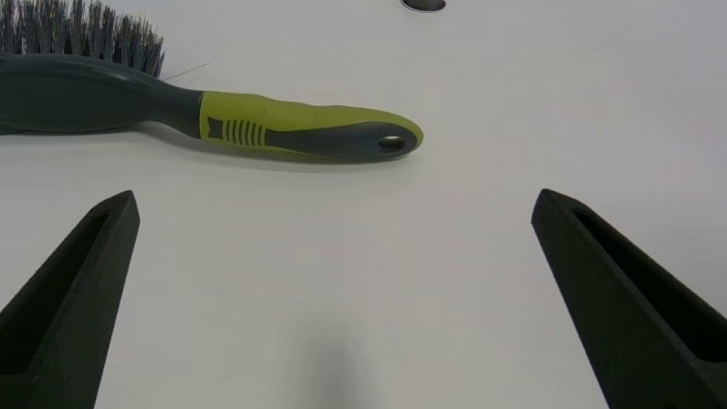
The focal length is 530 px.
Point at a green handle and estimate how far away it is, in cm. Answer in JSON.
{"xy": [344, 132], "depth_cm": 26.5}
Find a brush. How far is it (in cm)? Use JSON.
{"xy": [40, 63], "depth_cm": 26.3}
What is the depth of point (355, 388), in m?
0.192
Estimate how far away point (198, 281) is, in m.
0.225
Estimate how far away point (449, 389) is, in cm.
19.2
